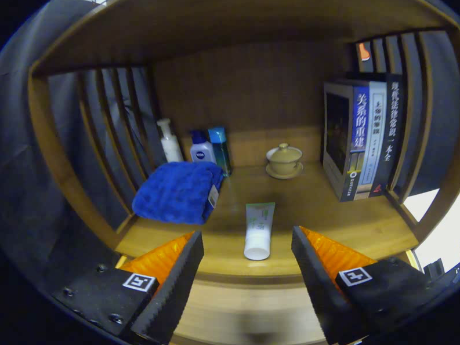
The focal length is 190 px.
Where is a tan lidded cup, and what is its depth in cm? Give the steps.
Pixel: (284, 160)
Endpoints: (268, 161), (301, 161)
Size in the image = 301 − 268 = 33 px
Actual size ≈ 7.7 cm
Distance from the camera = focal length × actual size / size in the image = 190 × 7.7 / 33 = 44.3 cm
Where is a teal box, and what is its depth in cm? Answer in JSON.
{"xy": [220, 149], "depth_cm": 47.1}
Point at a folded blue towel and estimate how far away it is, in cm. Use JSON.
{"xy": [178, 192], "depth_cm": 35.3}
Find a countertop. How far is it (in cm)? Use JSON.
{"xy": [368, 226], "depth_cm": 26.1}
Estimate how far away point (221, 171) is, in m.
0.465
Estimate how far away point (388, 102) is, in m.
0.230
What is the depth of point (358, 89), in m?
0.231
